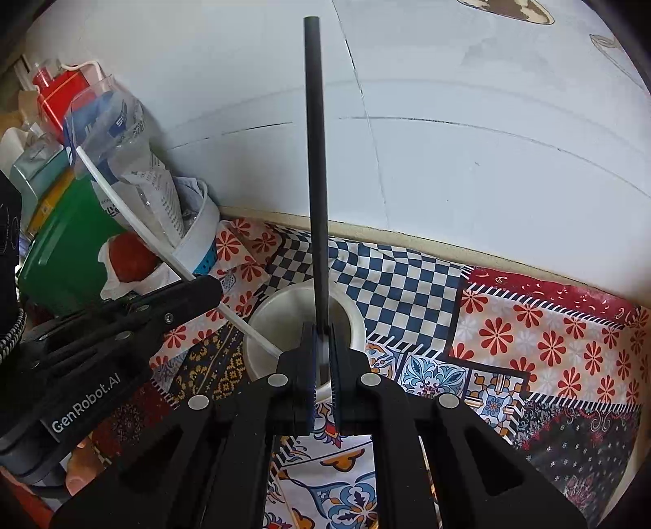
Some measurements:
The spot at pixel (236, 228) lies at roughly 350 mm from the camera.
The z-distance from the camera to the spot at pixel (382, 248) is 250 mm.
Seen from the camera, the spot at pixel (340, 146) lies at a depth of 192 mm.
As far as I can tell, the spot at pixel (473, 330) is 214 mm from the camera.
The spot at pixel (145, 192) lies at roughly 212 mm from the camera.
